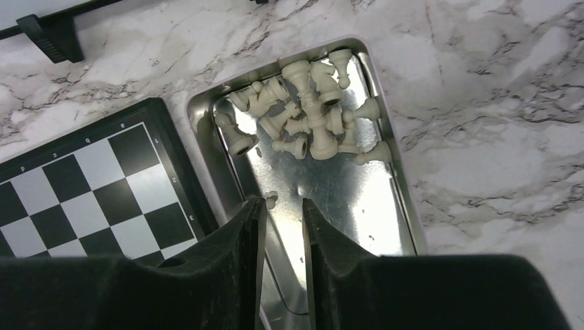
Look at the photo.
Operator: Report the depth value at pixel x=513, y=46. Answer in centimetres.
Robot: ~19.8 cm
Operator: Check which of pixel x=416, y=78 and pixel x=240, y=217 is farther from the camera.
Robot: pixel x=416, y=78
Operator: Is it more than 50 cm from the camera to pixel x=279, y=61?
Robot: no
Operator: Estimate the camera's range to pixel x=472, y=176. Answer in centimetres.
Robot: ~21.7 cm
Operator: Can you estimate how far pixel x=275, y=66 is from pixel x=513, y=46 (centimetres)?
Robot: ~16.0 cm
